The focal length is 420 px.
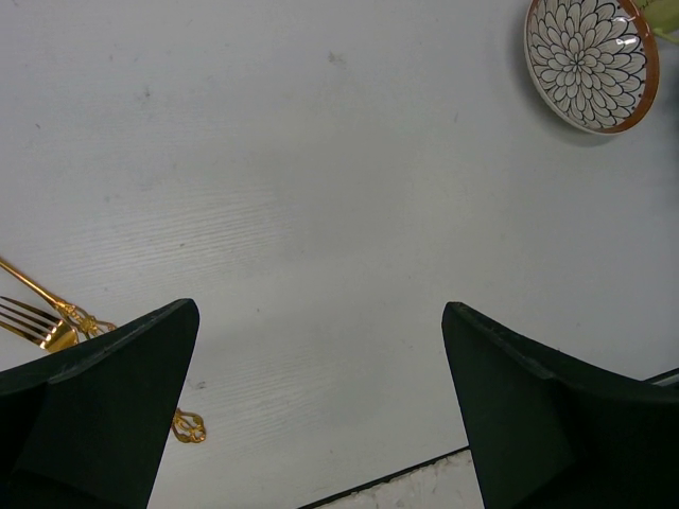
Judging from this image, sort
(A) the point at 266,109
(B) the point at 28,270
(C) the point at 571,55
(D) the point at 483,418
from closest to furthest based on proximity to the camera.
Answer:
(D) the point at 483,418
(B) the point at 28,270
(A) the point at 266,109
(C) the point at 571,55

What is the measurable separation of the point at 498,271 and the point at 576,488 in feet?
1.400

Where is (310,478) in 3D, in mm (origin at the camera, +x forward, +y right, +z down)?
(397, -24, 209)

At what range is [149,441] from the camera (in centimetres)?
11.1

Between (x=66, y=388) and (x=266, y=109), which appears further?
(x=266, y=109)

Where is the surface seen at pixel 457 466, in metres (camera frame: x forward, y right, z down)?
(0.440, 0.131, 0.219)

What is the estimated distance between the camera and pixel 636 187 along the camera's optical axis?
541 millimetres

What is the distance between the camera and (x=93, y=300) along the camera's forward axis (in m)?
0.357

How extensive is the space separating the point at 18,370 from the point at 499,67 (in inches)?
21.59

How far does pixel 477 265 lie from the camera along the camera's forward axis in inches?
18.28

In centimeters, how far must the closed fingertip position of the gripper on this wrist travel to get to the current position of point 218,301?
25.7

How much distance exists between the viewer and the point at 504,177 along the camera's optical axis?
0.483 meters

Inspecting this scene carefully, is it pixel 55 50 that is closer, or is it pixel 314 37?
pixel 55 50

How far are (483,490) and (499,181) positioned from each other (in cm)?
42.8

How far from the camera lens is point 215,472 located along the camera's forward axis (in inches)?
14.74

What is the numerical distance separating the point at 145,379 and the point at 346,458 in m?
0.347

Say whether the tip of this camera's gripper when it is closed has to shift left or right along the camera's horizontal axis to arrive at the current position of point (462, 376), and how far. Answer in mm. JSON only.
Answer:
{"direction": "right", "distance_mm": 45}

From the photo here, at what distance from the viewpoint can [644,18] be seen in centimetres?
52.2

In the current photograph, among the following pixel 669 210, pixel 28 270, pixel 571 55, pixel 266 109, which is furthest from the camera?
pixel 669 210

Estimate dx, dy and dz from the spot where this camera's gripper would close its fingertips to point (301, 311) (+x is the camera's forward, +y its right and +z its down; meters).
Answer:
(0.256, -0.027, 0.031)

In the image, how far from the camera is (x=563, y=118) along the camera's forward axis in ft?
1.569

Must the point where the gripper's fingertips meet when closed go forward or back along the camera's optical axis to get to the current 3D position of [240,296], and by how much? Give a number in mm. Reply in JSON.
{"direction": "forward", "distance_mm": 240}

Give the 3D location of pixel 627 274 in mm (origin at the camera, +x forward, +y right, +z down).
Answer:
(526, 375, 16)

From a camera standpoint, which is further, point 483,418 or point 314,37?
point 314,37

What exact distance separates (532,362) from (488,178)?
428 millimetres

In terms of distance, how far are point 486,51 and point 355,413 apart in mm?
439

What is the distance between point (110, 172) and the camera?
0.366 m
